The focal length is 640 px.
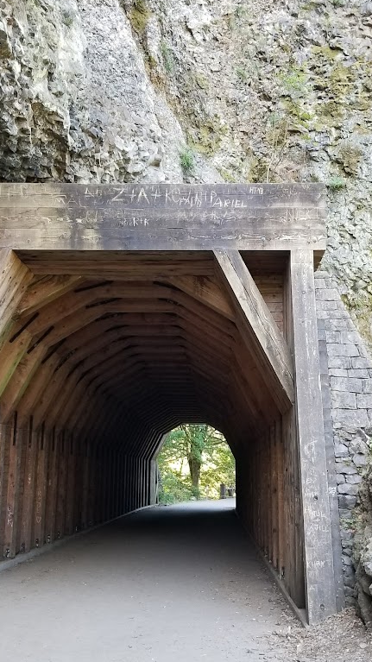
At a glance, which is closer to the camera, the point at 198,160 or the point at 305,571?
the point at 305,571

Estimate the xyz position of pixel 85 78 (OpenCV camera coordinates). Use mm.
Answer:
(-1381, -3437, 8758)

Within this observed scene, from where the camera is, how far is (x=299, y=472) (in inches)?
274

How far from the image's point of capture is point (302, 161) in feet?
41.8

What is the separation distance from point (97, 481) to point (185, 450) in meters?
20.1

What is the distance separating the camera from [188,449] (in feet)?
116

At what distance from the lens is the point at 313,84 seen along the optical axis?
43.2 ft

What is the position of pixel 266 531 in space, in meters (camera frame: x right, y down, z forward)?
(1.30, 3.26, 10.38)

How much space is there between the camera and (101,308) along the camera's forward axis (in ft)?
33.4

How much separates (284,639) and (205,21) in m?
11.8

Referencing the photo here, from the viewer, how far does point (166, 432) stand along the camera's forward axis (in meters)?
27.1

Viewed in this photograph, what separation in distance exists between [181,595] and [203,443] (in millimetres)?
26694

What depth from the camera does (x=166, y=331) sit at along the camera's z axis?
12074mm

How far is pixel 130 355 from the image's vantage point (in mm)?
13698

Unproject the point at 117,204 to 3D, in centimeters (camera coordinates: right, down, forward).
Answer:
(-80, -148, 754)

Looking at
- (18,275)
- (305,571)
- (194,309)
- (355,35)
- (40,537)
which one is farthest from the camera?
(355,35)

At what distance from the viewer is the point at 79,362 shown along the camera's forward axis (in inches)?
471

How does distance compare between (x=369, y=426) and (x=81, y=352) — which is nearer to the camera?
(x=369, y=426)

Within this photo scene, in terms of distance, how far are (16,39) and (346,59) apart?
27.9 ft

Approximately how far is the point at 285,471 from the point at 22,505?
4.53 meters

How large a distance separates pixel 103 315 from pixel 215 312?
2502 millimetres

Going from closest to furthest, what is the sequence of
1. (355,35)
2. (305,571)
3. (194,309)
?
1. (305,571)
2. (194,309)
3. (355,35)

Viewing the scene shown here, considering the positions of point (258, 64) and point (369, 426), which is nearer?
point (369, 426)
